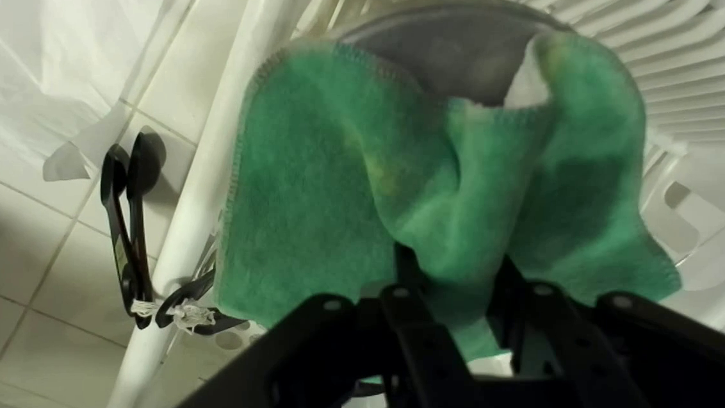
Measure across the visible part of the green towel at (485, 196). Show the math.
Physical span ≈ 13.4 cm
Edge pixels: (225, 207), (638, 191)
Apparent span = √((638 - 225)² + (207 - 191)²) = 413 px
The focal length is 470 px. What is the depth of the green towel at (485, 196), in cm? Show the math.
Depth = focal length × physical span / apparent span = 470 × 13.4 / 413 = 15.2 cm
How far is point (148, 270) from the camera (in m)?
0.274
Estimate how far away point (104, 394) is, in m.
0.483
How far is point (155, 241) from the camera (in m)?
0.389
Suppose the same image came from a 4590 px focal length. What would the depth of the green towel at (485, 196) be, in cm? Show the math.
Depth = focal length × physical span / apparent span = 4590 × 13.4 / 413 = 148.9 cm
